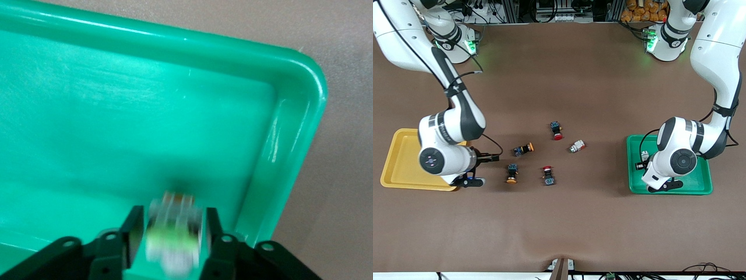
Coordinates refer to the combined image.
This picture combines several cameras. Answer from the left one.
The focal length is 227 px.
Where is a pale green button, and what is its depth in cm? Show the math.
Position in the image: (172, 237)
Endpoints: (146, 231), (201, 239)
Size in pixels = sqrt((201 - 146)**2 + (239 - 231)**2) = 56 px
True size ~ 3.5 cm
Distance = focal length * true size / size in pixels = 227 * 3.5 / 56 = 14.2 cm
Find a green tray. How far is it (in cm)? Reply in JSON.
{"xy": [146, 117], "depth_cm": 16.9}
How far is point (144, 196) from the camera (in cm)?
19.6
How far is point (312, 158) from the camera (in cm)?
17.0
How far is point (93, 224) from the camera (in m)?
0.214
